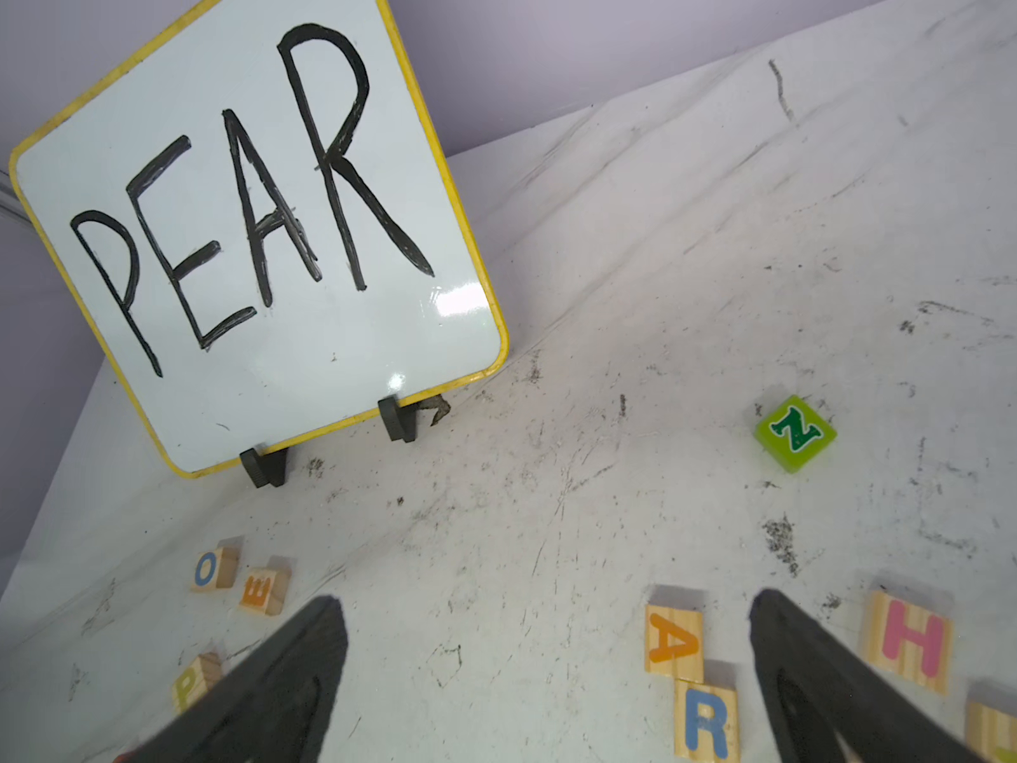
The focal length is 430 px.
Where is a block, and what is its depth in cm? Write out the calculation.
Pixel: (672, 643)
Edges: (645, 643), (703, 643)
Size in pixels = 703 - 645 = 58 px
Physical size ≈ 2.9 cm
Depth = focal length · physical size / size in pixels = 430 · 2.9 / 58 = 21.5 cm
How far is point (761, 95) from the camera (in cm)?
35.6
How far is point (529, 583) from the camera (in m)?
0.276
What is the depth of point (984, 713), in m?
0.179
